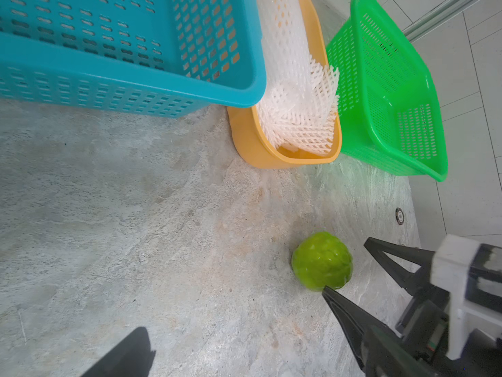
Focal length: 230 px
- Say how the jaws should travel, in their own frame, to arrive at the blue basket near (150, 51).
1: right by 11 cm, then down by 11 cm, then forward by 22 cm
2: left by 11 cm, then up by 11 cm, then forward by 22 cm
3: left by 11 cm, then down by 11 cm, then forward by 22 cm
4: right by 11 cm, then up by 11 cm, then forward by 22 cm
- 2
